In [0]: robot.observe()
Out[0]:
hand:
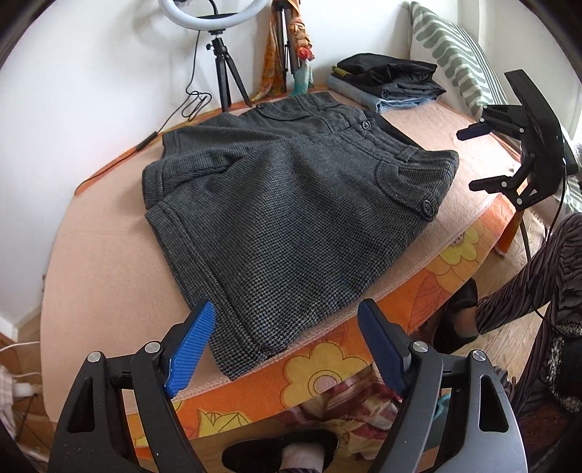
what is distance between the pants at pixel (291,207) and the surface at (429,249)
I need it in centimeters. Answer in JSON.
{"result_cm": 15.4}
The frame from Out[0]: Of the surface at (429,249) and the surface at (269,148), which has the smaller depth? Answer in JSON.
{"result": "surface at (429,249)"}
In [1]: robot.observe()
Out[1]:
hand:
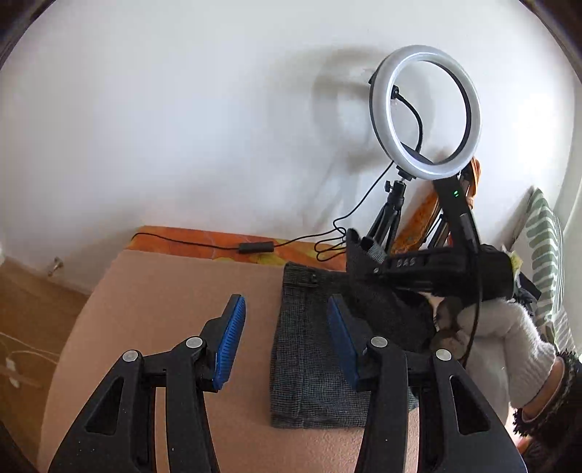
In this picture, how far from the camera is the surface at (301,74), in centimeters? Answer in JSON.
{"result_cm": 30.5}
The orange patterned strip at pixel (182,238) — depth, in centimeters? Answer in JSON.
{"result_cm": 43.9}
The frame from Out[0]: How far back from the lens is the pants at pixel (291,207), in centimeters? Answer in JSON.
{"result_cm": 23.1}
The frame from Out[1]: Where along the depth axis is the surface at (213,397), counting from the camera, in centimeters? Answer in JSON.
{"result_cm": 19.6}
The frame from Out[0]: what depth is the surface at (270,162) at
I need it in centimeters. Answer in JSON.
{"result_cm": 25.1}
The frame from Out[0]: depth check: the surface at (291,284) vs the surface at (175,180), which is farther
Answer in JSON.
{"result": "surface at (175,180)"}
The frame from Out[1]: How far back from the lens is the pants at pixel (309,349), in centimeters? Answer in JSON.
{"result_cm": 24.9}
